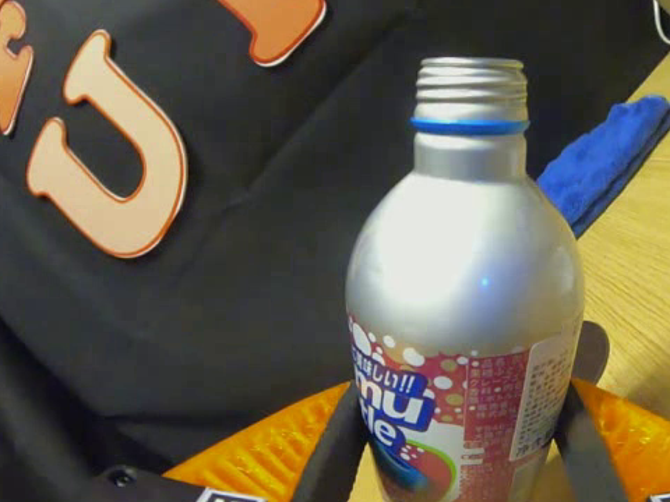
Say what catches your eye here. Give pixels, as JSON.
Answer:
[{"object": "water bottle", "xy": [464, 310]}]

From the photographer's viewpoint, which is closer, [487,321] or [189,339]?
[487,321]

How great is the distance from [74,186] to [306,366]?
448 mm

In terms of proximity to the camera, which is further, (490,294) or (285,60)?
(285,60)

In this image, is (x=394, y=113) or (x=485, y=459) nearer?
(x=485, y=459)

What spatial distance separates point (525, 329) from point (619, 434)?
0.05m

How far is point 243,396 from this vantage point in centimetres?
64.2

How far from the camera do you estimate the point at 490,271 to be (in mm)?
86

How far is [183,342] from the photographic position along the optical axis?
24.17 inches

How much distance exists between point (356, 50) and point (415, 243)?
0.44 metres

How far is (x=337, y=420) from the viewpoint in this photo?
0.398 ft

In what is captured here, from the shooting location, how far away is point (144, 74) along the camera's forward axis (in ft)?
1.63

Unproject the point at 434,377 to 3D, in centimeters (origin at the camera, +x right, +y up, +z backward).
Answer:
(2.1, -3.2, -9.4)

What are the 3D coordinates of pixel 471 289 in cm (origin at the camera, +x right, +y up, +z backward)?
(2.7, -0.9, -8.7)

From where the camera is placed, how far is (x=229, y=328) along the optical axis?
1.966 ft

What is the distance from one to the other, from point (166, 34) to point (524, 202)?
1.791ft

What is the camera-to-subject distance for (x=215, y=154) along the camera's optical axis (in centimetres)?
51.6

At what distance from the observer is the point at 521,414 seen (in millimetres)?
96
